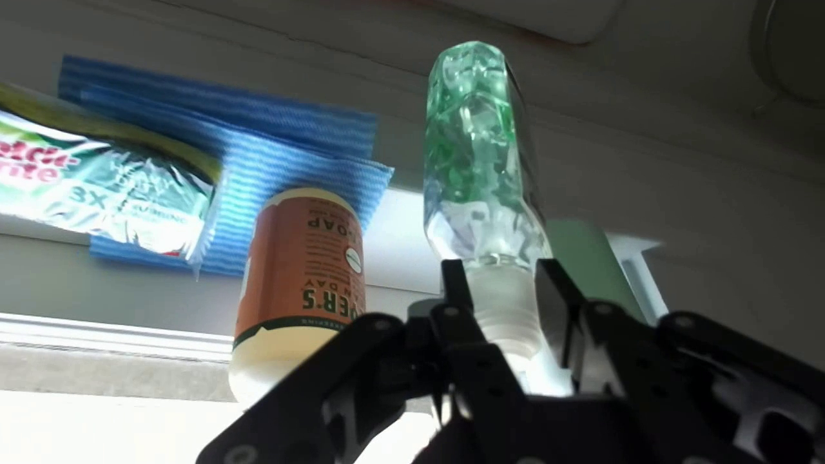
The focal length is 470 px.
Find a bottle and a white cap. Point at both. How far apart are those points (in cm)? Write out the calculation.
Bottle: at (482, 213), depth ≈ 17.7 cm
White cap: at (503, 287), depth ≈ 16.7 cm
Offset across the image ≈ 2.7 cm
Depth offset = 17.7 - 16.7 = 1.0 cm
Total distance = sqrt(offset across the image^2 + depth offset^2) = sqrt(2.7^2 + 1.0^2) = 2.9 cm
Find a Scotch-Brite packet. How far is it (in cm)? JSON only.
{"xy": [101, 179], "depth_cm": 24.3}
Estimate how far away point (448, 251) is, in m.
0.183
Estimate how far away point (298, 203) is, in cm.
27.1
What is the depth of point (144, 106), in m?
0.239
